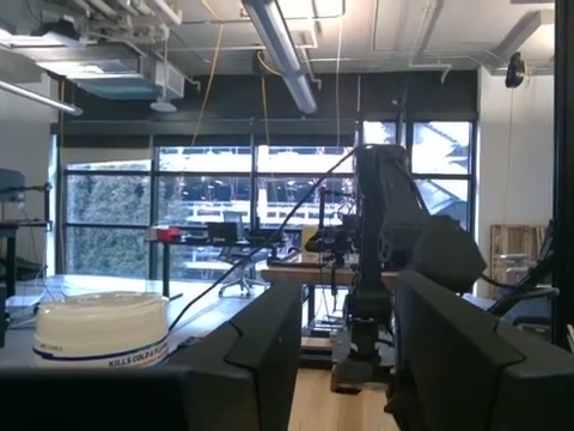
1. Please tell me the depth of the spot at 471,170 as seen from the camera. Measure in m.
4.37 m
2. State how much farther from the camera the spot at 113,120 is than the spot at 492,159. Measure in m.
1.06 m
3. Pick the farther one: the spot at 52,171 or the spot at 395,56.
the spot at 52,171
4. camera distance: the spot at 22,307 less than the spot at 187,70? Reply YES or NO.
YES
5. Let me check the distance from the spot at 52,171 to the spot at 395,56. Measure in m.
4.44 m
